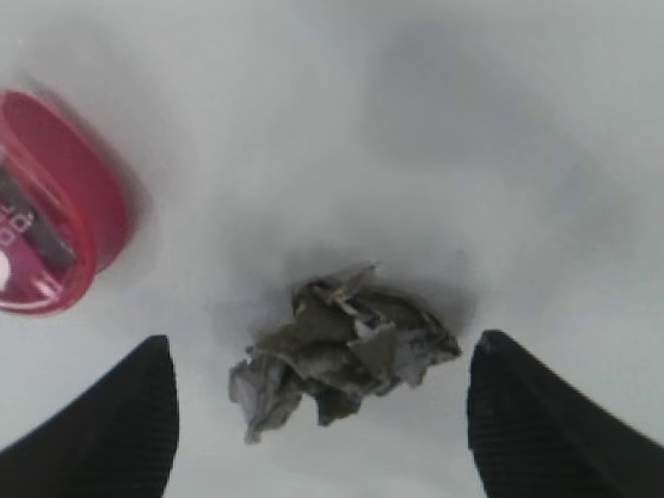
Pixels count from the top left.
[request] Using depth, how far is the point at (251, 400) from the crumpled paper scrap at (343, 340)? Reply in plain English.
[reply] Looks like 2.6 centimetres.
[request] Tell me how far into the scene the crumpled paper scrap at (343, 340) sits, measured from the camera. Reply in plain English.
[reply] Depth: 12.2 centimetres.
[request] Let me know the depth of the point at (511, 327). Reply in plain English.
[reply] The camera is 13.2 centimetres from the point at (511, 327).
[request] How far does the camera sit from the pink pencil sharpener at (25, 209)? Reply in plain English.
[reply] Maybe 11.1 centimetres.
[request] Determine the distance from the pink pencil sharpener at (25, 209) to the point at (618, 165). Reply in plain English.
[reply] Just about 11.3 centimetres.
